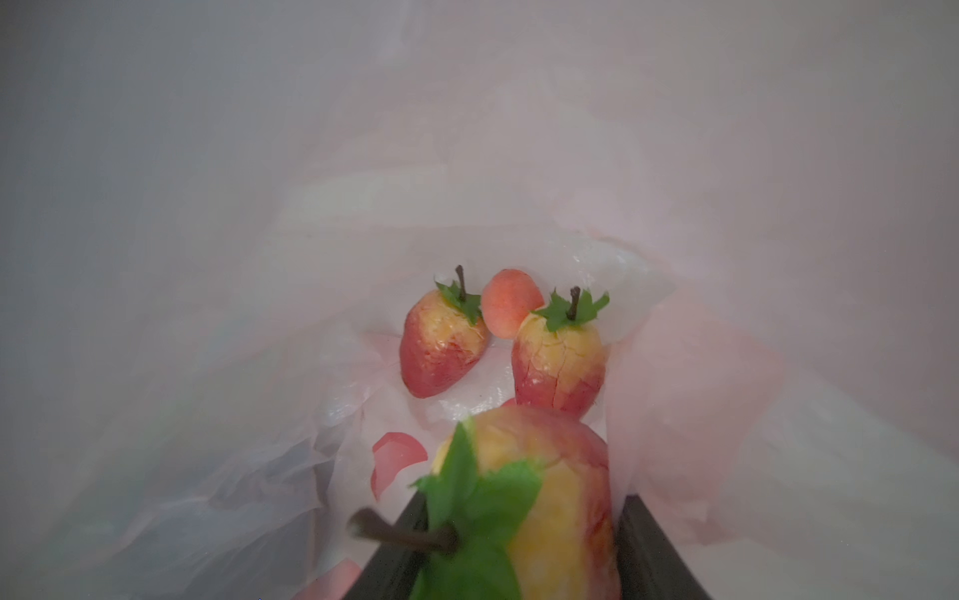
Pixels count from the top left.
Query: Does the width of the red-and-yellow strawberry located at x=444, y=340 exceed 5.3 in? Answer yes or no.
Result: no
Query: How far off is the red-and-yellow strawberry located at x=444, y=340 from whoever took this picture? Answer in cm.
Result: 21.4 cm
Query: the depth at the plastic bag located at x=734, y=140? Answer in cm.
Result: 23.2 cm
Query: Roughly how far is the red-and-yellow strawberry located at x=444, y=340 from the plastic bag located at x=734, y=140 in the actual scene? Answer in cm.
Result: 23.6 cm
